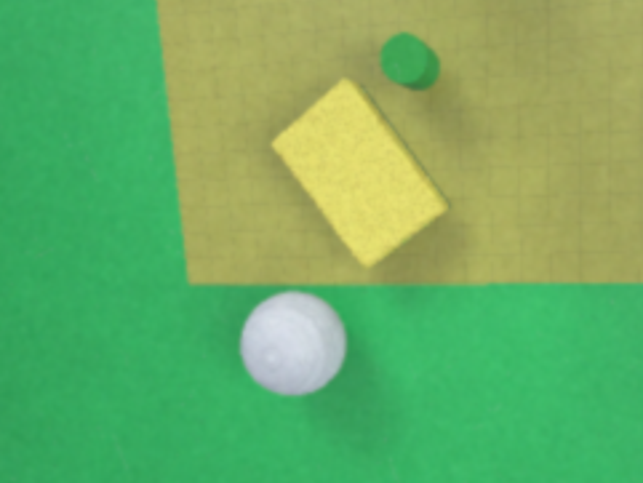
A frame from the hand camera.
the spot at (281, 116) observed depth = 44 cm
measured depth of the cylinder near (409, 62) = 36 cm
the ball near (294, 342) distance from lens = 39 cm
